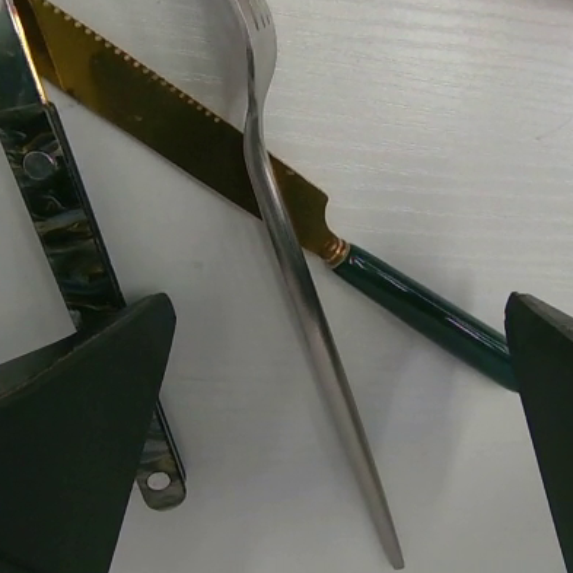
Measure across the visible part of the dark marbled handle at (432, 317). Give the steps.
Real size ~ 1.1 cm
Opposite edges: (423, 333), (443, 299)
Size in pixels = sqrt((443 - 423)**2 + (333 - 299)**2) = 39 px
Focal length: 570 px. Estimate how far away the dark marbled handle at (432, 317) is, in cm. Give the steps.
Distance = focal length * real size / size in pixels = 570 * 1.1 / 39 = 16.1 cm
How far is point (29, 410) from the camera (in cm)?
8.5
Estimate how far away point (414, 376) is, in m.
0.178
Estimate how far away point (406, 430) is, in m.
0.184
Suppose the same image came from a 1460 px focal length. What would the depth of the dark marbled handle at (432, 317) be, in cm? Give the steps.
Distance = focal length * real size / size in pixels = 1460 * 1.1 / 39 = 41.2 cm
